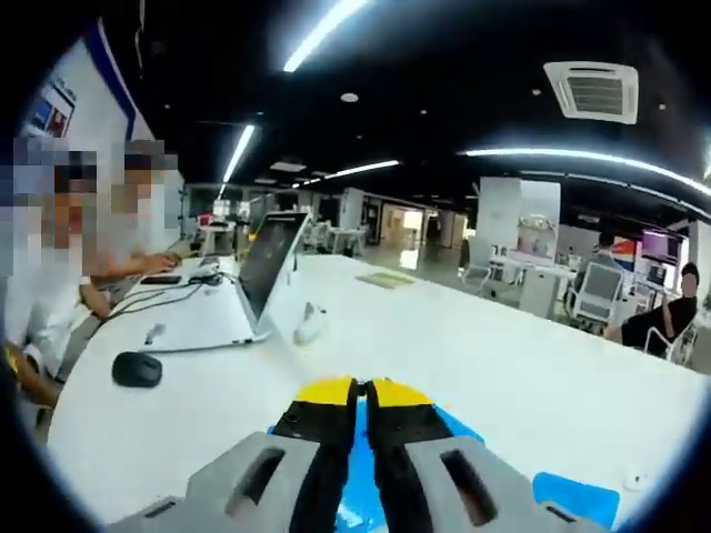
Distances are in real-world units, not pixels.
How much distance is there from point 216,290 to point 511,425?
746 mm

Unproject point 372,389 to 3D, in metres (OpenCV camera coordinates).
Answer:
(0.005, 0.054, 0.096)

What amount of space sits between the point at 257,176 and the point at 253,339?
17.663ft

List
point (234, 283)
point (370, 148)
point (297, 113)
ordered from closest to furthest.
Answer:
point (234, 283)
point (297, 113)
point (370, 148)

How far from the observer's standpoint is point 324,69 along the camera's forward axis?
1.846m

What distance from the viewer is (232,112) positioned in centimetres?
265.4

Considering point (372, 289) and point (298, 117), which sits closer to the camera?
point (372, 289)

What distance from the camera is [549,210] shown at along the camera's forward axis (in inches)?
104.63

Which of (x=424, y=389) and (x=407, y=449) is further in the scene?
(x=424, y=389)

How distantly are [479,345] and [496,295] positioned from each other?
2518 millimetres

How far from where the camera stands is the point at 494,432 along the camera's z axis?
0.207m

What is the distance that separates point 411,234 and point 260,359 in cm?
469.2

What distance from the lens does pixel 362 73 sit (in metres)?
1.899

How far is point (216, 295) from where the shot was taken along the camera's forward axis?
1.819ft

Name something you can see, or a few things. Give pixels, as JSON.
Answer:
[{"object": "bin", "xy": [467, 426]}]

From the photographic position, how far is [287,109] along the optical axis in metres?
2.763

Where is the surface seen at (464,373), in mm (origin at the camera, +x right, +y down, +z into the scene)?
(180, 181, 348)

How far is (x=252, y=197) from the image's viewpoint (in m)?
4.819
